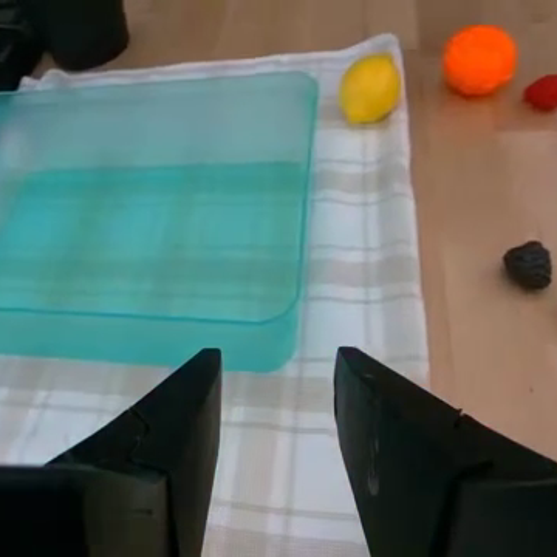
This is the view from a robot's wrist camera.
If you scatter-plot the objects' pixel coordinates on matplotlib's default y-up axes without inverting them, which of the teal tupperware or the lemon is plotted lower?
The lemon
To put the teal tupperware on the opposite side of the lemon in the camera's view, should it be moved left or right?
Right
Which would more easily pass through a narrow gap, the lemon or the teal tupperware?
The lemon
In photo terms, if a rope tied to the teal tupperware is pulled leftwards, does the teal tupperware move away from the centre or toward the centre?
Away from the centre
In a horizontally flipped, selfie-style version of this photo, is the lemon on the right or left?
Left
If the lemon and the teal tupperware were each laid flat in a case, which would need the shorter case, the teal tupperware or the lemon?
The lemon
